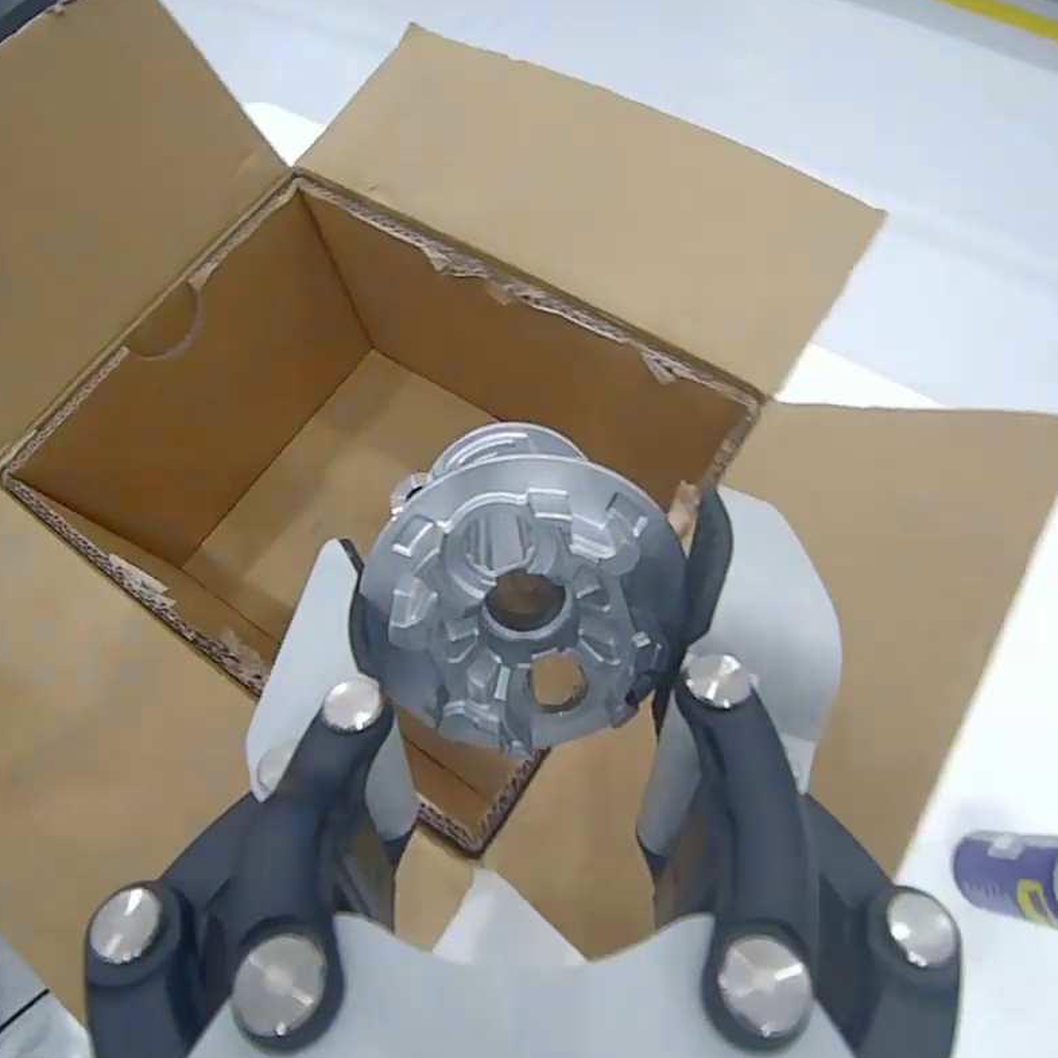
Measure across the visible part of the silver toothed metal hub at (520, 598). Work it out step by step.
True size ≈ 5.2 cm
Opposite edges: (435, 726), (607, 468)
Size in the image = √((607 - 435)² + (726 - 468)²) = 310 px
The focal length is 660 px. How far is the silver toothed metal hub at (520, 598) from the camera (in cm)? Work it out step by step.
Depth = focal length × true size / size in the image = 660 × 5.2 / 310 = 11.1 cm
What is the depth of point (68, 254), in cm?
31.2
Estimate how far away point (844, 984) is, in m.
0.067
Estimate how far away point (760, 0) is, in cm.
169.1
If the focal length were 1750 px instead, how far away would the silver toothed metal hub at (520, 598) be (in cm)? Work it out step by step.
Depth = focal length × true size / size in the image = 1750 × 5.2 / 310 = 29.4 cm
